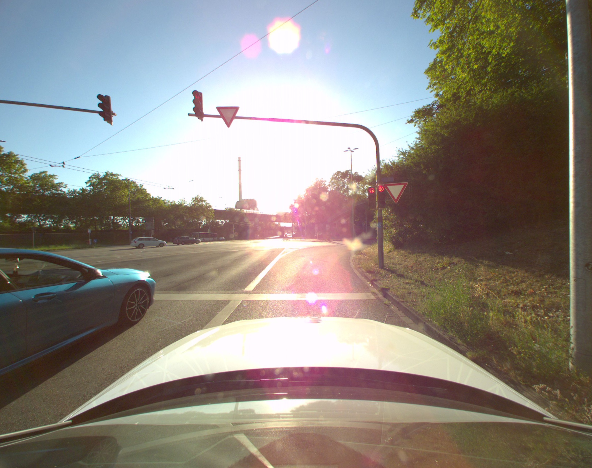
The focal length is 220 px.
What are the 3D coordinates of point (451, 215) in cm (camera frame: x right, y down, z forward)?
(605, -69, 887)

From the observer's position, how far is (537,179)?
7.04 metres

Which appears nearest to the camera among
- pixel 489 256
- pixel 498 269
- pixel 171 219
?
pixel 498 269

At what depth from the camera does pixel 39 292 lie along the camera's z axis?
238 cm

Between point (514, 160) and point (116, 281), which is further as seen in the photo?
point (514, 160)

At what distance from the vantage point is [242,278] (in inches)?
294

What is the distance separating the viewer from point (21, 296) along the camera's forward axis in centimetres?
224

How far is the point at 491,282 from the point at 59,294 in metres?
7.34

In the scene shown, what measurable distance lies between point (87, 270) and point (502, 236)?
1030 cm

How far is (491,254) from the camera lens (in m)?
6.20

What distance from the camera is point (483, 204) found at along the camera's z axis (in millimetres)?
7481

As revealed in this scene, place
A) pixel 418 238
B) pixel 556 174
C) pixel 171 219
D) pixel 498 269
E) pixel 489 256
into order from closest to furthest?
pixel 498 269
pixel 489 256
pixel 556 174
pixel 418 238
pixel 171 219

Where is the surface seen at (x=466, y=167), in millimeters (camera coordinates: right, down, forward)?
(6123, -2352, 8138)

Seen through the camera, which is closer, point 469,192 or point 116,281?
point 116,281

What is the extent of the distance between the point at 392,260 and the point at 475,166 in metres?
4.53

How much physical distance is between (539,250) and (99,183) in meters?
76.7

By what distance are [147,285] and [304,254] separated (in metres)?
11.4

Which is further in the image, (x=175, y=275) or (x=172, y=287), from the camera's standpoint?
(x=175, y=275)

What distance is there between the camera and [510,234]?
22.7ft

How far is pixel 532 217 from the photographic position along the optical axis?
279 inches

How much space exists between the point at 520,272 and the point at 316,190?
7605cm

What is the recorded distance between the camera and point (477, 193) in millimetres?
8289

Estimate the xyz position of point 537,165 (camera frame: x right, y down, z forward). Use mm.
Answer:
(8014, -2236, 7478)
